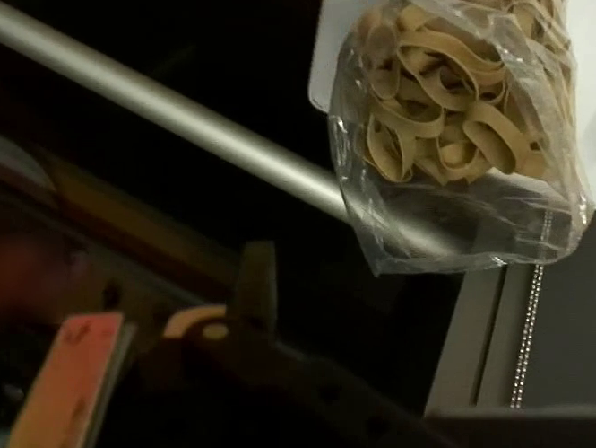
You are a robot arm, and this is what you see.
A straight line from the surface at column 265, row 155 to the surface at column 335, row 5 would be one hundred seventy-four millimetres long.
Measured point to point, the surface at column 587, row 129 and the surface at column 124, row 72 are four hundred thirty-three millimetres apart.
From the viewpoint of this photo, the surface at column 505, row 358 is five hundred twelve millimetres away.
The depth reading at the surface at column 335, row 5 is five hundred nine millimetres.
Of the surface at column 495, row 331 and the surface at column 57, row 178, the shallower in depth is the surface at column 495, row 331.
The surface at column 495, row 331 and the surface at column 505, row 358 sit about twenty-three millimetres from each other.
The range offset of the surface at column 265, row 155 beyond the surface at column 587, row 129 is one hundred forty-one millimetres.
